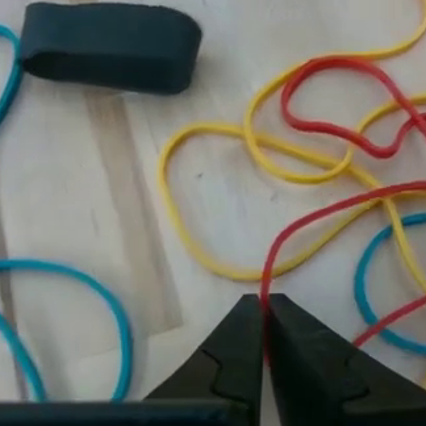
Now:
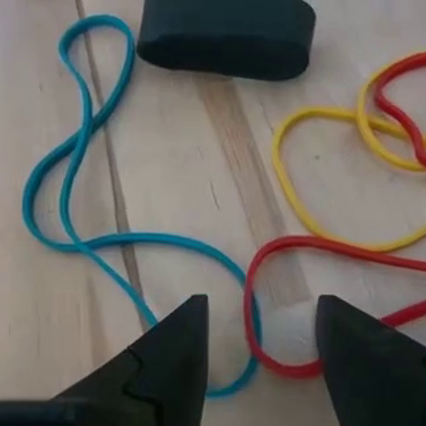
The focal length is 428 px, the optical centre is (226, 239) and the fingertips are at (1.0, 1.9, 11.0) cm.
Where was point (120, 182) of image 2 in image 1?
[0, 203]
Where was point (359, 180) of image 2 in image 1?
[240, 199]
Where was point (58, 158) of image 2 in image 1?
out of view
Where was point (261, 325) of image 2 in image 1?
[134, 353]
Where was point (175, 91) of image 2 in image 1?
[62, 105]
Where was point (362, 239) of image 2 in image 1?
[243, 263]
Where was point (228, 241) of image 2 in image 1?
[104, 267]
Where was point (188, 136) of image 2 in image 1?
[72, 154]
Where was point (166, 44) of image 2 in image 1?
[45, 55]
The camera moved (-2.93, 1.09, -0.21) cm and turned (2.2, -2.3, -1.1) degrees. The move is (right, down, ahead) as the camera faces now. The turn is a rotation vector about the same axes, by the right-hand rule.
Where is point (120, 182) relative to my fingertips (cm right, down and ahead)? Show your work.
Match in image 1: (0, 203)
Lens distortion: small
Corrected for the turn = (0, 203) rotated by (-2.2, 2.3, 1.1) degrees = (23, 216)
Parallax in x = 23 - 120 = -97 px
Pixels from centre = 23 - 226 = -203 px
Depth = (focal length * move right - pixels from centre * move ahead) / parallax = (428 * (-2.93) - (-203) * (-0.21)) / (-97) = (-1254.04 - 42.63) / (-97) = -1296.67 / (-97) = 13.4 cm
Right of the camera = (x - centre x) * depth / focal length = (120 - 226) * 13.4 / 428 = -3.3 cm
Down from the camera = (y - centre y) * depth / focal length = (182 - 239) * 13.4 / 428 = -1.8 cm
Offset = (right, down, depth) - fingertips = (-3.3, -1.8, 13.4) - (1.0, 1.9, 11.0) = (-4.3, -3.7, 2.4) cm
Between the fingers? no
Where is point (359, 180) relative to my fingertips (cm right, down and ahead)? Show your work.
Match in image 1: (240, 199)
Lens distortion: small
Corrected for the turn = (240, 199) rotated by (-2.2, 2.3, 1.1) degrees = (258, 216)
Parallax in x = 258 - 359 = -101 px
Pixels from centre = 258 - 226 = 32 px
Depth = (focal length * move right - pixels from centre * move ahead) / parallax = (428 * (-2.93) - 32 * (-0.21)) / (-101) = (-1254.04 - (-6.72)) / (-101) = -1247.32 / (-101) = 12.3 cm
Right of the camera = (x - centre x) * depth / focal length = (359 - 226) * 12.3 / 428 = 3.8 cm
Down from the camera = (y - centre y) * depth / focal length = (180 - 239) * 12.3 / 428 = -1.7 cm
Offset = (right, down, depth) - fingertips = (3.8, -1.7, 12.3) - (1.0, 1.9, 11.0) = (2.8, -3.6, 1.3) cm
Between the fingers? no
